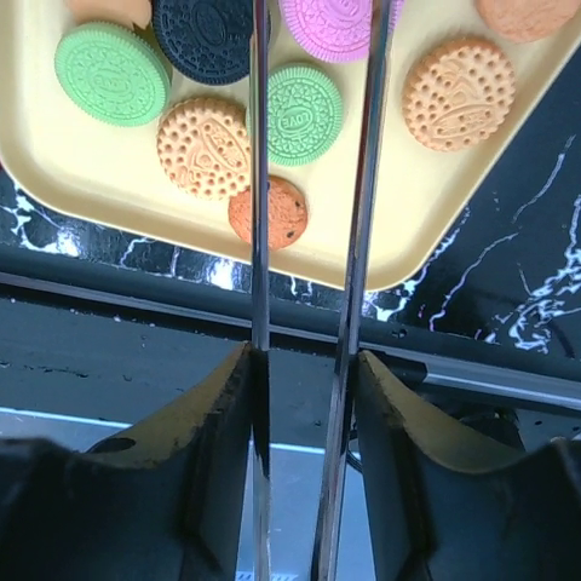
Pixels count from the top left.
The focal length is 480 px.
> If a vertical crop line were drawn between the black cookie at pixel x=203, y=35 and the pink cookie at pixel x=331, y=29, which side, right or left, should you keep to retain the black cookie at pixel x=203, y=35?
Left
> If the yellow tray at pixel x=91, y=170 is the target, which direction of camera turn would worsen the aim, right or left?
Right
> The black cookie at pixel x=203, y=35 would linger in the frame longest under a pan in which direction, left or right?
Left
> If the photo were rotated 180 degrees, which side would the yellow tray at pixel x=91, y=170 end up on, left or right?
Right
